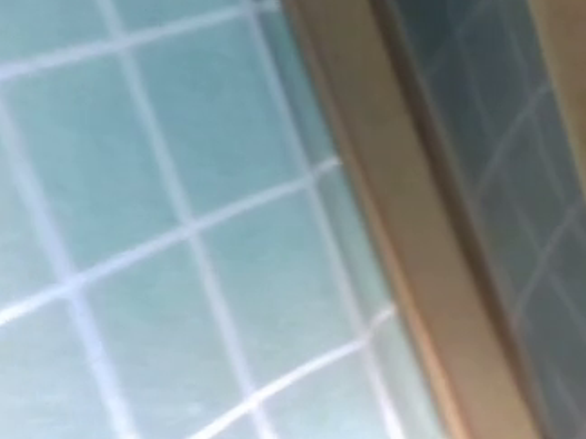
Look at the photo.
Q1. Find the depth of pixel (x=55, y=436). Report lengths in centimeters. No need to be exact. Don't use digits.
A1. Twenty-six centimetres.

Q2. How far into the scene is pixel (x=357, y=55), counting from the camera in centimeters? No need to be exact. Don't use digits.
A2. Thirty-one centimetres.

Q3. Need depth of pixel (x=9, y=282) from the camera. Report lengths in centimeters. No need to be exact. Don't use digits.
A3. Twenty-five centimetres.

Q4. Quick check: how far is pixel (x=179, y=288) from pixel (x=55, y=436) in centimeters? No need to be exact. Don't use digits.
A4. Five centimetres.

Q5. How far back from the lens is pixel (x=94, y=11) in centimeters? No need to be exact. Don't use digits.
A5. Twenty-eight centimetres.

